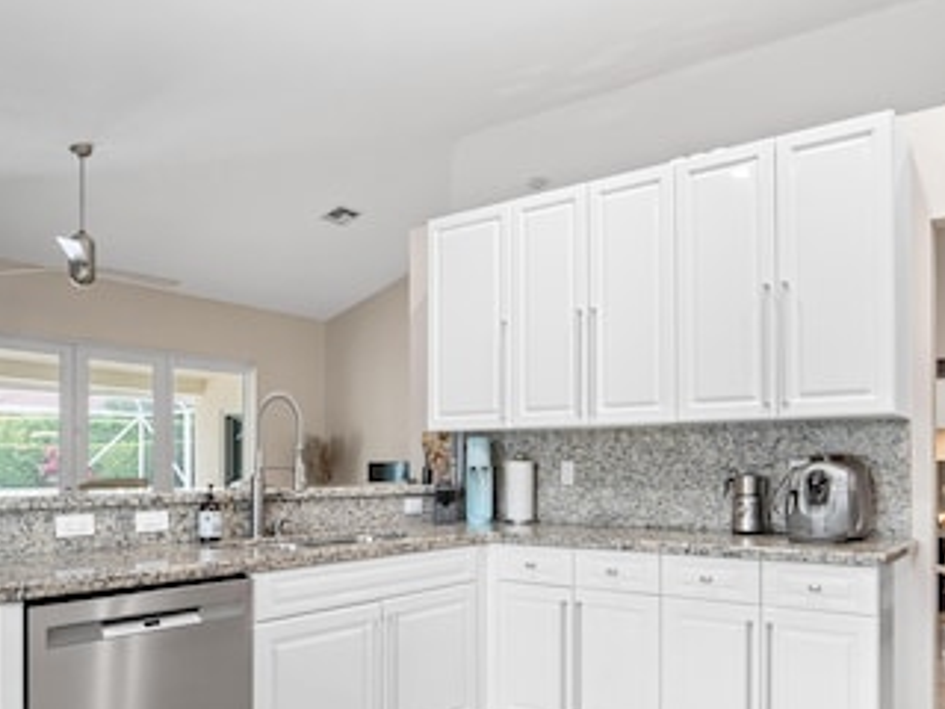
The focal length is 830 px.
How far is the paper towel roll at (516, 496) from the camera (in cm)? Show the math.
Opposite edges: (519, 458), (517, 526)
Real size ~ 33.9 cm
Size in pixels = sqrt((519 - 517)**2 + (526 - 458)**2) = 68 px
Distance = focal length * real size / size in pixels = 830 * 33.9 / 68 = 413.8 cm
